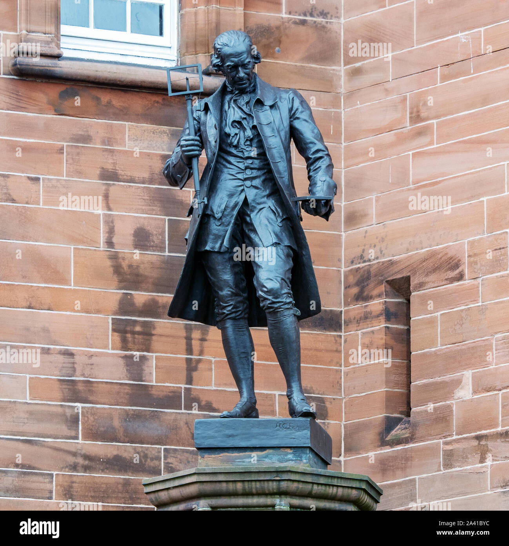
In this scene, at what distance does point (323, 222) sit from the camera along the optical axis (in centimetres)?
2131

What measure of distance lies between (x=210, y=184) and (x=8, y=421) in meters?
4.13

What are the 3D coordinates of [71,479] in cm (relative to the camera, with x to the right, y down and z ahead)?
(-130, 146, 1938)

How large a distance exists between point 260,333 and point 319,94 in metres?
2.17

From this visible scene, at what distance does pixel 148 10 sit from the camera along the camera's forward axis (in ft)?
71.1

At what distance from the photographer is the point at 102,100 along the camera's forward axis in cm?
2083

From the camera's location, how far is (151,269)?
20.5 m

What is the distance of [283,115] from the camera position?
16018mm

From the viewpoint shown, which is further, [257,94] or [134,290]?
[134,290]

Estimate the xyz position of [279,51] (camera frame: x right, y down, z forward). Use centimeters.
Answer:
(20, -176, 2164)

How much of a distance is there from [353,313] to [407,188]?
1062 millimetres

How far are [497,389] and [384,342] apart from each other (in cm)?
151

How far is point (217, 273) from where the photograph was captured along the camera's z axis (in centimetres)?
1563

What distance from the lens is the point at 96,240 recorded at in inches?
802

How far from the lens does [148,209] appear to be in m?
20.7

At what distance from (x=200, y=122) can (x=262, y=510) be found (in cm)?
278

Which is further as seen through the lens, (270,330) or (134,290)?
(134,290)

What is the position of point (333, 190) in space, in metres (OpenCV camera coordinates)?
(0.46, -0.48, 15.71)

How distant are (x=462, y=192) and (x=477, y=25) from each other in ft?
4.36

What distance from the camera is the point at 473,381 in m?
19.4

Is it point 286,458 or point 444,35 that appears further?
point 444,35
